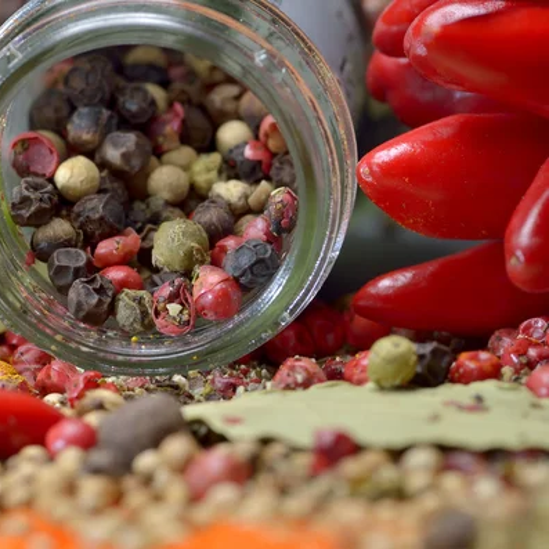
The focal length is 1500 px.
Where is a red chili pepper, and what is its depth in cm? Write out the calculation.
Position in the image: (421, 93)
Edges: (367, 76), (509, 111)
Span in pixels = sqrt((509 - 367)^2 + (111 - 76)^2) = 146 px
Actual span: about 1.6 cm
Distance from the camera = focal length * actual span / span in pixels = 1500 * 1.6 / 146 = 16.4 cm
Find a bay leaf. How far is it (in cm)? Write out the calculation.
Position in the image: (386, 415)
Edges: (184, 412), (546, 418)
Span in pixels = sqrt((546 - 184)^2 + (418 - 412)^2) = 362 px
Actual span: about 3.0 cm
Distance from the camera = focal length * actual span / span in pixels = 1500 * 3.0 / 362 = 12.4 cm
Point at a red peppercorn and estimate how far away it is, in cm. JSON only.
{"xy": [215, 470], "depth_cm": 11.6}
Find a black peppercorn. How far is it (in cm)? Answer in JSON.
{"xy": [252, 263], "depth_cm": 15.0}
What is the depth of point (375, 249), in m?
0.18
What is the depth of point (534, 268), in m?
0.14
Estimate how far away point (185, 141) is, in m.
0.17
